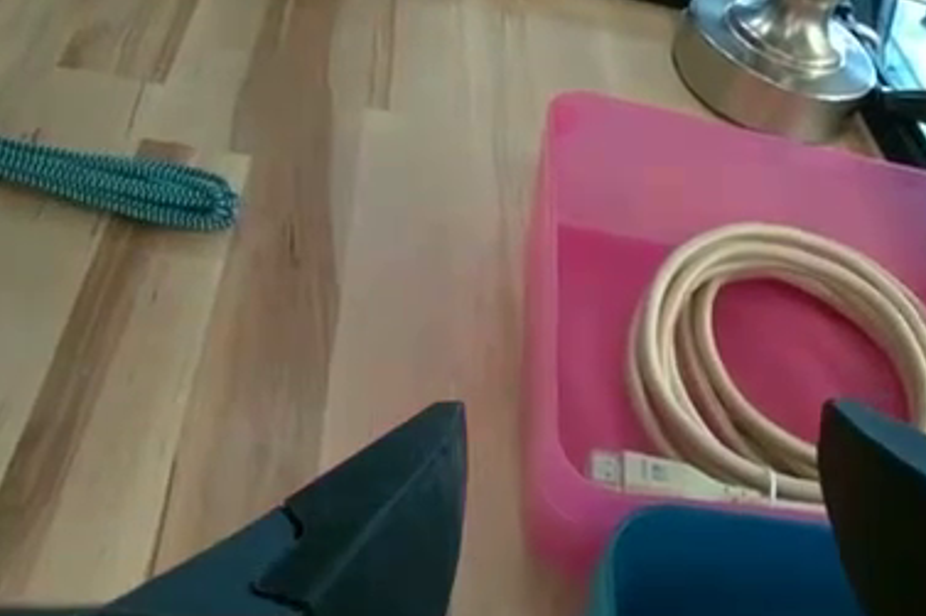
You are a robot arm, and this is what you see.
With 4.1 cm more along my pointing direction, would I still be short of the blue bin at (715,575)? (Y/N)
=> Y.
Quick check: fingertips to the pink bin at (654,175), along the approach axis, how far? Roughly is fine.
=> About 27 cm.
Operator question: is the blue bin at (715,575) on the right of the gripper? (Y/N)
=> Y.
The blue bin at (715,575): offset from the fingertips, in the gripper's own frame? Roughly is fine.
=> Right by 3 cm, then down by 11 cm, then forward by 10 cm.
